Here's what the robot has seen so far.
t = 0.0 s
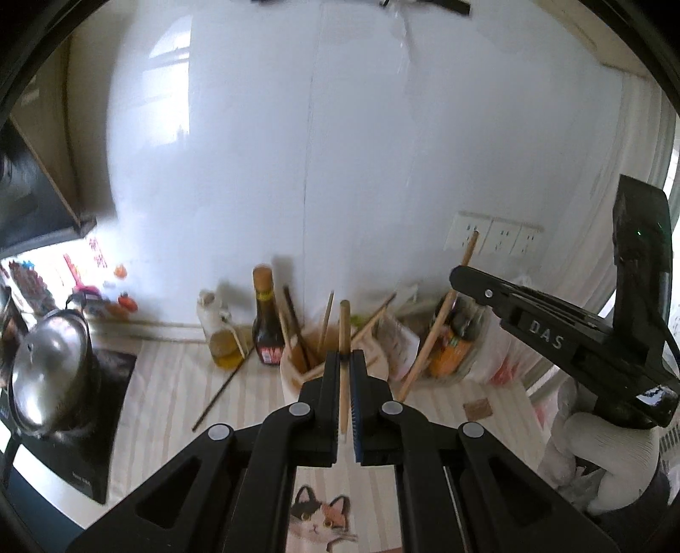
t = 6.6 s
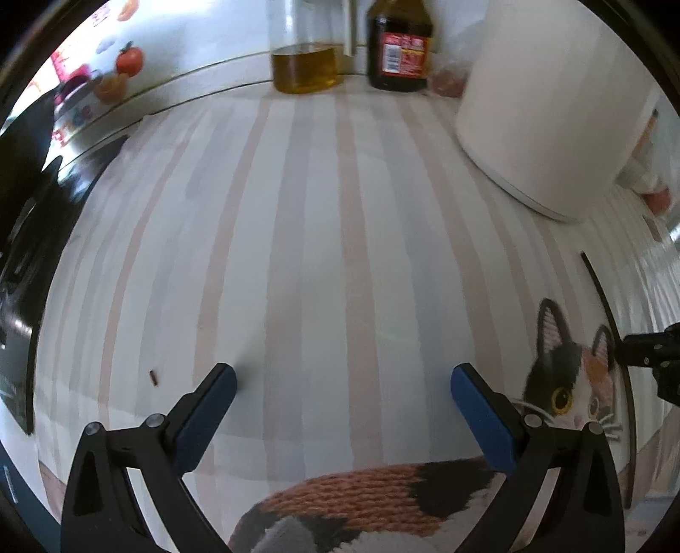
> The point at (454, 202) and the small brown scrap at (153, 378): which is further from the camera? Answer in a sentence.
Between the point at (454, 202) and the small brown scrap at (153, 378), the one lying at greater depth is the point at (454, 202).
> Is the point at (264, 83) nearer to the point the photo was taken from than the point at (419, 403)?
No.
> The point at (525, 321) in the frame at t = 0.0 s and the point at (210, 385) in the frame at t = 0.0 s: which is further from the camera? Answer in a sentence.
Of the point at (525, 321) in the frame at t = 0.0 s and the point at (210, 385) in the frame at t = 0.0 s, the one with the larger depth is the point at (210, 385) in the frame at t = 0.0 s.
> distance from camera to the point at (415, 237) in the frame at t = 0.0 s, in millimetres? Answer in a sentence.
The depth of the point at (415, 237) in the frame at t = 0.0 s is 426 millimeters.
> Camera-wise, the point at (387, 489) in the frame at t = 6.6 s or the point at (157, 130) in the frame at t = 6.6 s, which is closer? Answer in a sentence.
Out of the point at (387, 489) in the frame at t = 6.6 s and the point at (157, 130) in the frame at t = 6.6 s, closest to the camera is the point at (387, 489) in the frame at t = 6.6 s.
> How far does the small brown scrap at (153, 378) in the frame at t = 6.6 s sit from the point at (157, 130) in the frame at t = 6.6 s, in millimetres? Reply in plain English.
Straight-line distance, the point at (157, 130) in the frame at t = 6.6 s to the small brown scrap at (153, 378) in the frame at t = 6.6 s: 267 millimeters.
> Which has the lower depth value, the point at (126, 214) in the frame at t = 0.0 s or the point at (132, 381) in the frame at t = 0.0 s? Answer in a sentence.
When the point at (126, 214) in the frame at t = 0.0 s and the point at (132, 381) in the frame at t = 0.0 s are compared by distance to the camera, the closer is the point at (126, 214) in the frame at t = 0.0 s.
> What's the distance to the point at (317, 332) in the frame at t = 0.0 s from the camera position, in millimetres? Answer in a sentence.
Looking through the camera, the point at (317, 332) in the frame at t = 0.0 s is about 357 millimeters away.
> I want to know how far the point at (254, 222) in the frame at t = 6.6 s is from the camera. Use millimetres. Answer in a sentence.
The depth of the point at (254, 222) in the frame at t = 6.6 s is 131 millimeters.
